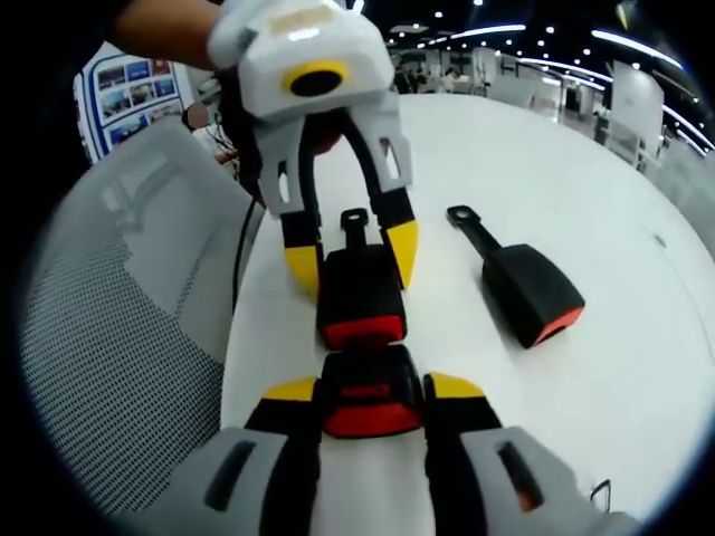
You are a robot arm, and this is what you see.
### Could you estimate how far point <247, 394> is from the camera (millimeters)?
128

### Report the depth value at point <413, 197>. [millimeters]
256

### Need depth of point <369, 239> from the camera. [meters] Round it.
0.21

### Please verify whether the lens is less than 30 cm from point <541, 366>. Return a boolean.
true

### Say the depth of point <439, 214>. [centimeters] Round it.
23

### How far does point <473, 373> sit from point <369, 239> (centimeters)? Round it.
14

